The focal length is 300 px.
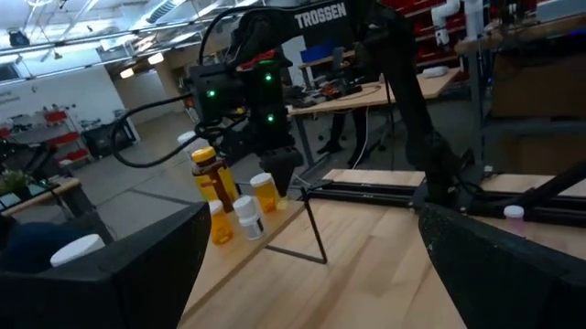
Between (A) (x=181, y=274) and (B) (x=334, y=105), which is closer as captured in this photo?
(A) (x=181, y=274)

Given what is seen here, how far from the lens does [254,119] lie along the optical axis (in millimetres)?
440

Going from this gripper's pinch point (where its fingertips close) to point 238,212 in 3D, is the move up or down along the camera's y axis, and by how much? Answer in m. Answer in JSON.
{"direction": "down", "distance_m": 0.054}

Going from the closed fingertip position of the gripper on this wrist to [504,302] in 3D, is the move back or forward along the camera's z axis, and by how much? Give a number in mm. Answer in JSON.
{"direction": "back", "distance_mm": 38}

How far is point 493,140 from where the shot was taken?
214.4 centimetres

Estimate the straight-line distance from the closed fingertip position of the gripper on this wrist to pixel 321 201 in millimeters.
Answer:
767

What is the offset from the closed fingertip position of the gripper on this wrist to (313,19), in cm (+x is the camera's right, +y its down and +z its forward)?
(1.8, -24.0, 33.0)

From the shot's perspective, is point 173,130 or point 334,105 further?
point 173,130

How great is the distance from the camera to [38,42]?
4.602m

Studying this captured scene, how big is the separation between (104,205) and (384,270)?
4526mm

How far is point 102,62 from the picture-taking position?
5.079 meters

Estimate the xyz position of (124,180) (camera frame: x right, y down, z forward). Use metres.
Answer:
(-2.727, 0.209, 4.698)

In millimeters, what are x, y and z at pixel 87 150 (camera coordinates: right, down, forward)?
(-3667, -302, 5185)

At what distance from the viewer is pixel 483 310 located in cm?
7.8

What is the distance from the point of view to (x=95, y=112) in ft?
17.067

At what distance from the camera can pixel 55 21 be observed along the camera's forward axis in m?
4.621

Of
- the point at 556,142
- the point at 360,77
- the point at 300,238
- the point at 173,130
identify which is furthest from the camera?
the point at 173,130

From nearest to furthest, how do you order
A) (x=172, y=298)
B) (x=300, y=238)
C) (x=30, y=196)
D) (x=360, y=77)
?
(x=172, y=298)
(x=300, y=238)
(x=30, y=196)
(x=360, y=77)

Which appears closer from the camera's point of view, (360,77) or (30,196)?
(30,196)

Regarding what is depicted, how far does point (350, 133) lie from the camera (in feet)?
12.277

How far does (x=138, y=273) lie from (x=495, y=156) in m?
2.598

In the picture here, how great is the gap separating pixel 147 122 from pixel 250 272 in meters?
5.026

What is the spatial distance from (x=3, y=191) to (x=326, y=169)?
262.5cm

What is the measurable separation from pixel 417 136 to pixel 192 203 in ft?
10.312

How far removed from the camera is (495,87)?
201.6cm

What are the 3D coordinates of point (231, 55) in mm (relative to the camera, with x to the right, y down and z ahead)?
(-90, -158, 415)

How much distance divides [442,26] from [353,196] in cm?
195.1
